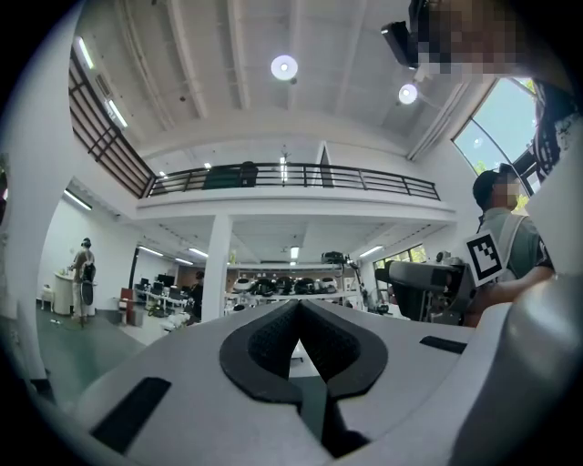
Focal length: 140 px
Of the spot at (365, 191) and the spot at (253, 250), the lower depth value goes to the spot at (365, 191).
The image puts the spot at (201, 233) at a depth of 3.33 m.
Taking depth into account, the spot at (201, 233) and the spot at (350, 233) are 4.05 m apart.
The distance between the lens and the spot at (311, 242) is 4.06 m.
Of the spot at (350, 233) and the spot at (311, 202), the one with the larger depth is the spot at (350, 233).
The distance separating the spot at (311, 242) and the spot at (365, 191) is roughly 2.22 m.
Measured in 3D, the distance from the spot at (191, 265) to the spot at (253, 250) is 4.32 m.
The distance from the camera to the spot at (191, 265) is 6.16 m.
